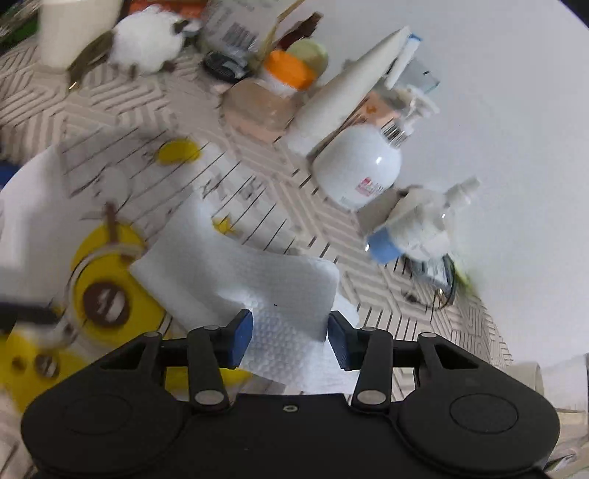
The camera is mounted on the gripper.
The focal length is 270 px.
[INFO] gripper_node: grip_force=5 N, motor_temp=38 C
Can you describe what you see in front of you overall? A folded white cloth or paper towel lies on a patterned surface with yellow and grey designs, just beyond my black gripper. Behind it, a row of bottles and containers stands along a plain pale wall, with a small fluffy white figure with dark legs at the upper left.
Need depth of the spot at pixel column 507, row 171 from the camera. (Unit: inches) The depth is 12.1 inches.
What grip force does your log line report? 5 N
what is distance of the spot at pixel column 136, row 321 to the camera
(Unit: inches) Depth: 5.2 inches.
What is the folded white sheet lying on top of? The patterned yellow, white and grey surface
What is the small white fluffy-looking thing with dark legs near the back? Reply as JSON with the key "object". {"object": "toy sheep"}
